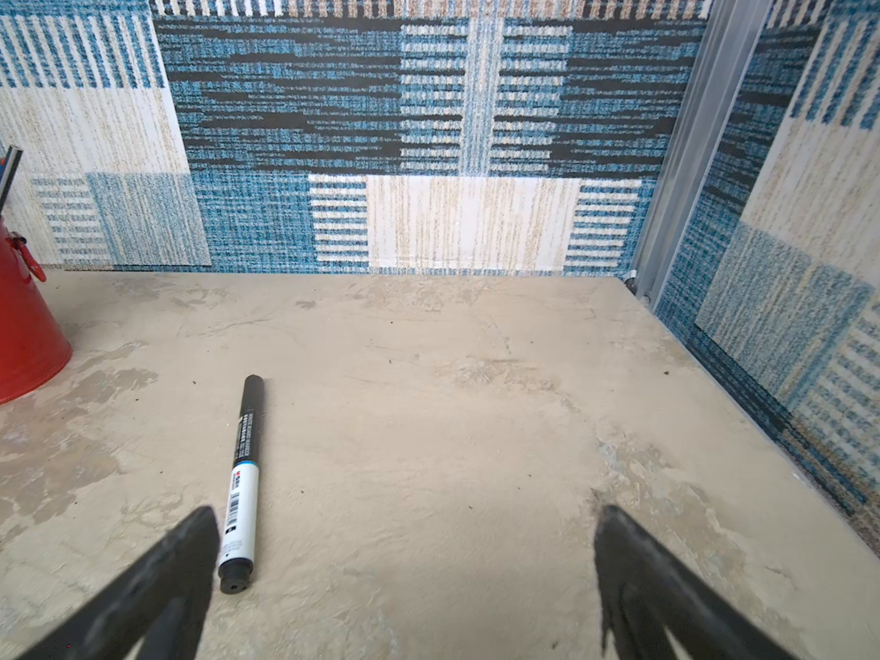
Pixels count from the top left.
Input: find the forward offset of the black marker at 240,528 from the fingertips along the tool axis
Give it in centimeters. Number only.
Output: 7.5
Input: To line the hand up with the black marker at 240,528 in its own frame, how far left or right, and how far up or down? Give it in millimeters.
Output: left: 92, then down: 102
